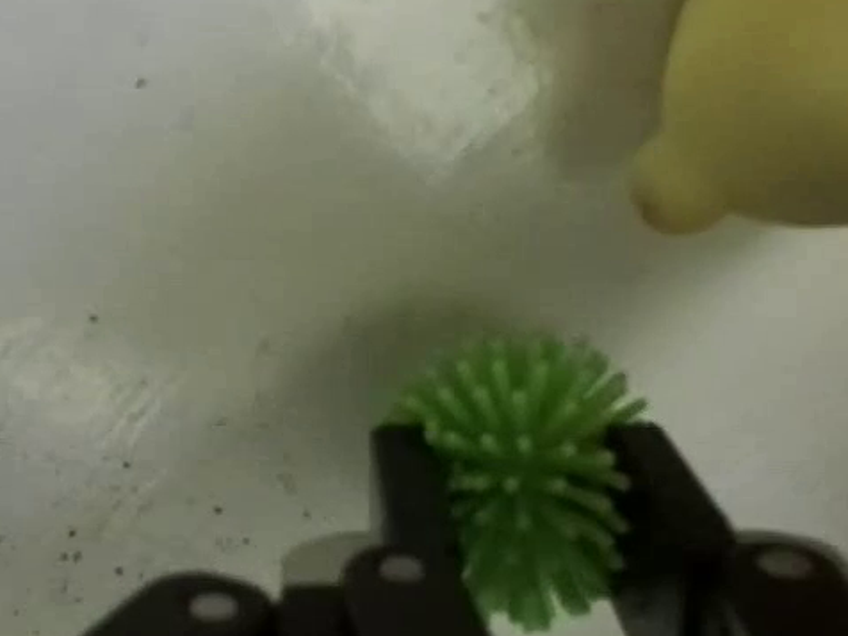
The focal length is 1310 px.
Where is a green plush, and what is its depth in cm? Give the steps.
Location: (531, 526)
Opposite edges: (483, 339), (604, 599)
Apparent size = sqrt((604 - 483)^2 + (599 - 339)^2) = 287 px
Physical size: about 3.6 cm
Distance = focal length * physical size / apparent size = 1310 * 3.6 / 287 = 16.4 cm
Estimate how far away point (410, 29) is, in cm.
17.4
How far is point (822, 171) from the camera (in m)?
0.141
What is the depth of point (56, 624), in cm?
20.0
